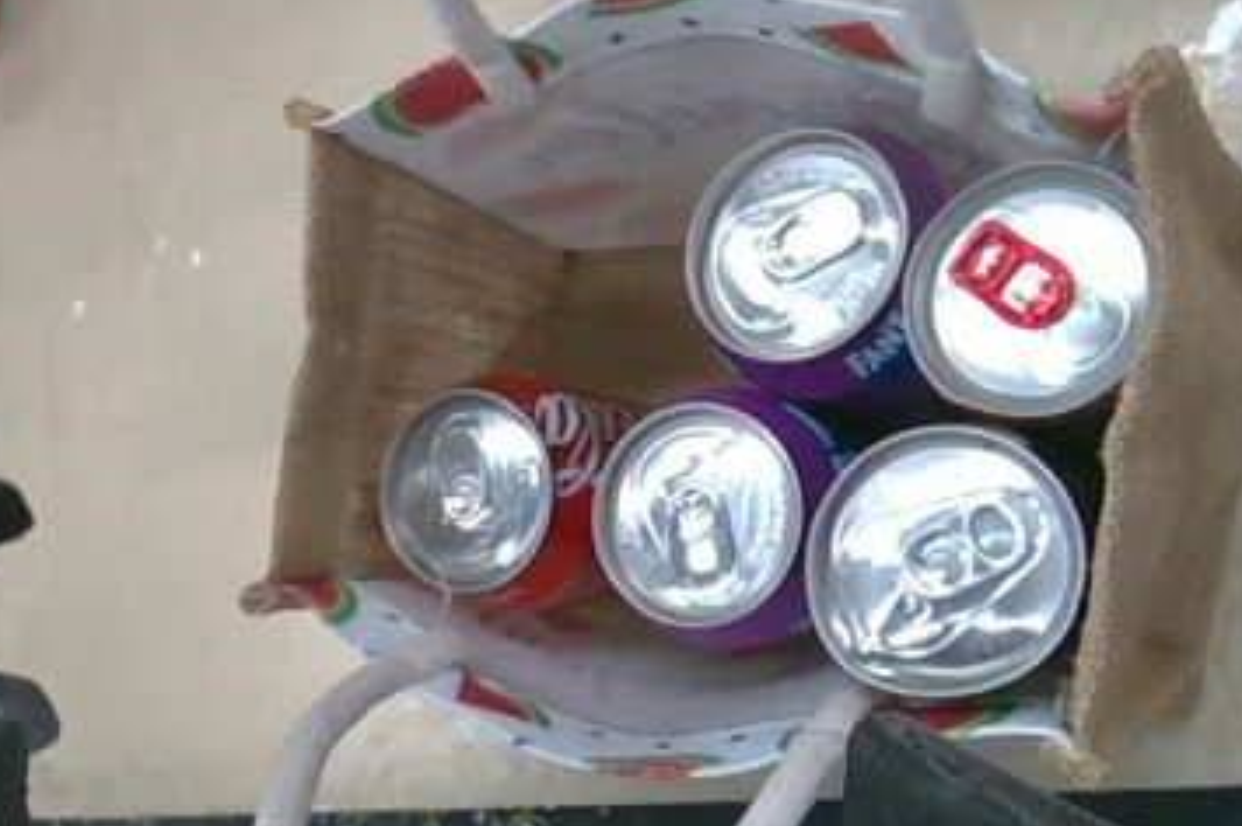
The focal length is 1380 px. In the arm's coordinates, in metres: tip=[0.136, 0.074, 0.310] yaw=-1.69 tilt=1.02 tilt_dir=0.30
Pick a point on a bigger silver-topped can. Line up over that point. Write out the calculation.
Bigger silver-topped can: pixel (946, 558)
Spot straight below the gripper: (864, 678)
Offset right in the image: about 0.016 m
Offset up in the image: about 0.024 m
Image right, in the arm's axes = (cos(yaw), sin(yaw)) = (cos(-1.69), sin(-1.69)) = (-0.119, -0.993)
Image up, in the arm's axes = (-sin(yaw), cos(yaw)) = (0.993, -0.119)
Move = offset right * image right + offset up * image up = 0.016 * (-0.119, -0.993) + 0.024 * (0.993, -0.119) = (0.022, -0.019) m
Goal = tip + move = (0.136, 0.074) + (0.022, -0.019) = (0.158, 0.055) m
Length of the move = sqrt(0.022^2 + (-0.019)^2) = 0.029 m
Already lined up (within 0.02 m)? 0.029 >= 0.02, so no
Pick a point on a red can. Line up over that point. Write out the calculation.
Red can: pixel (467, 484)
Spot straight below the gripper: (864, 678)
Offset right in the image: about -0.113 m
Offset up in the image: about 0.047 m
Image right, in the arm's axes = (cos(yaw), sin(yaw)) = (cos(-1.69), sin(-1.69)) = (-0.119, -0.993)
Image up, in the arm's axes = (-sin(yaw), cos(yaw)) = (0.993, -0.119)
Move = offset right * image right + offset up * image up = -0.113 * (-0.119, -0.993) + 0.047 * (0.993, -0.119) = (0.060, 0.107) m
Goal = tip + move = (0.136, 0.074) + (0.060, 0.107) = (0.196, 0.181) m
Length of the move = sqrt(0.060^2 + 0.107^2) = 0.123 m
Already lined up (within 0.02 m)? 0.123 >= 0.02, so no
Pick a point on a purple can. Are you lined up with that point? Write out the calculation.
Purple can: pixel (701, 516)
Spot straight below the gripper: (864, 678)
Offset right in the image: about -0.049 m
Offset up in the image: about 0.036 m
Image right, in the arm's axes = (cos(yaw), sin(yaw)) = (cos(-1.69), sin(-1.69)) = (-0.119, -0.993)
Image up, in the arm's axes = (-sin(yaw), cos(yaw)) = (0.993, -0.119)
Move = offset right * image right + offset up * image up = -0.049 * (-0.119, -0.993) + 0.036 * (0.993, -0.119) = (0.042, 0.044) m
Goal = tip + move = (0.136, 0.074) + (0.042, 0.044) = (0.178, 0.118) m
Length of the move = sqrt(0.042^2 + 0.044^2) = 0.061 m
Lined up (within 0.02 m)? 0.061 >= 0.02, so no
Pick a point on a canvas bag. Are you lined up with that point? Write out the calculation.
Canvas bag: pixel (358, 337)
Spot straight below the gripper: (864, 678)
Offset right in the image: about -0.143 m
Offset up in the image: about 0.088 m
Image right, in the arm's axes = (cos(yaw), sin(yaw)) = (cos(-1.69), sin(-1.69)) = (-0.119, -0.993)
Image up, in the arm's axes = (-sin(yaw), cos(yaw)) = (0.993, -0.119)
Move = offset right * image right + offset up * image up = -0.143 * (-0.119, -0.993) + 0.088 * (0.993, -0.119) = (0.104, 0.132) m
Goal = tip + move = (0.136, 0.074) + (0.104, 0.132) = (0.240, 0.206) m
Length of the move = sqrt(0.104^2 + 0.132^2) = 0.168 m
Lined up (within 0.02 m)? 0.168 >= 0.02, so no
